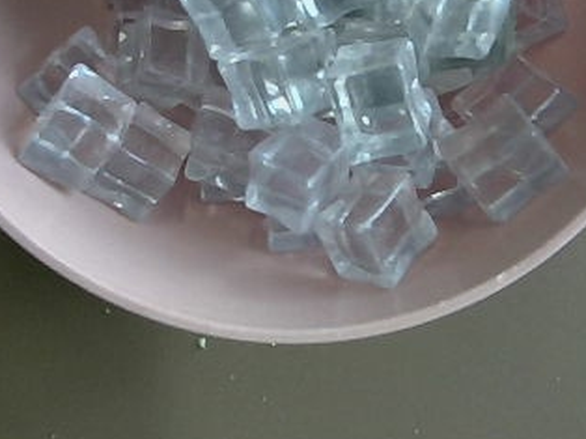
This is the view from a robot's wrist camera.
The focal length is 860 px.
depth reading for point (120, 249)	23.1 cm
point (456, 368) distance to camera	31.8 cm
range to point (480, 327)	31.6 cm
